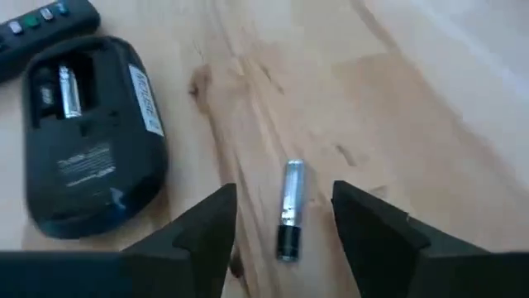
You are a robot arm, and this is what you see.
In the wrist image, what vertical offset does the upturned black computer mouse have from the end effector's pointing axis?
up by 2.1 centimeters
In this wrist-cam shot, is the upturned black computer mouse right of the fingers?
no
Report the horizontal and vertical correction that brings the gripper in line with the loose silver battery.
right by 0.2 centimeters, down by 1.3 centimeters
